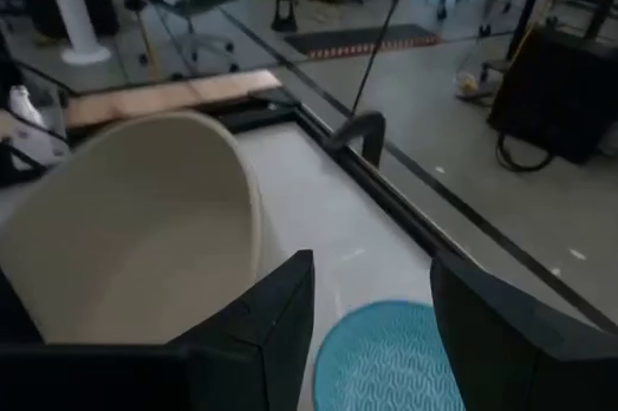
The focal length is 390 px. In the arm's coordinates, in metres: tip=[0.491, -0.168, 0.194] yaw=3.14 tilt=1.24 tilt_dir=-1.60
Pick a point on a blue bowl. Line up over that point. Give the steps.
Blue bowl: at (385, 358)
Spot straight below the gripper: below the picture
Offset right in the picture ≈ 0.037 m
Offset up in the picture ≈ 0.061 m
Picture right, in the arm's axes = (cos(yaw), sin(yaw)) = (cos(3.14), sin(3.14)) = (-1.000, 0.002)
Picture up, in the arm's axes = (-sin(yaw), cos(yaw)) = (-0.002, -1.000)
Move = offset right × picture right + offset up × picture up = 0.037 × (-1.000, 0.002) + 0.061 × (-0.002, -1.000) = (-0.037, -0.061) m
Goal = tip + move = (0.491, -0.168) + (-0.037, -0.061) = (0.454, -0.229) m
Length of the move = √((-0.037)² + (-0.061)²) = 0.071 m
Lined up to begin with (within 0.02 m)? 0.071 ≥ 0.02, so no
